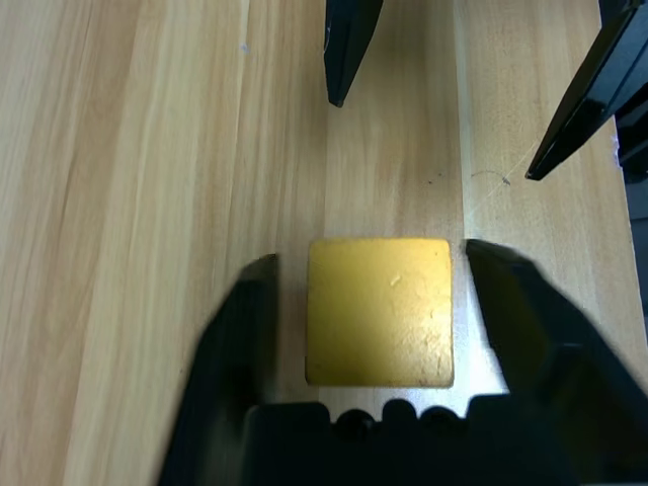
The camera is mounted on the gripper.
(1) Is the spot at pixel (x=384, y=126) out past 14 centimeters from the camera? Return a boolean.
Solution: True
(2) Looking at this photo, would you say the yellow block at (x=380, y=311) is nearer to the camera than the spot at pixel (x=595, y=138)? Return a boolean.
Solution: True
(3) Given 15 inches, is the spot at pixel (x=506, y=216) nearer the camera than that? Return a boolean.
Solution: True
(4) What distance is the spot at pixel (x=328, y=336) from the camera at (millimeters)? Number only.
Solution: 107
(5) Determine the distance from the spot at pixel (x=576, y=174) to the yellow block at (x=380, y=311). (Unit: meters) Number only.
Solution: 0.190
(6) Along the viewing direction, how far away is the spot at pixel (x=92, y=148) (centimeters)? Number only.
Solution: 26.0
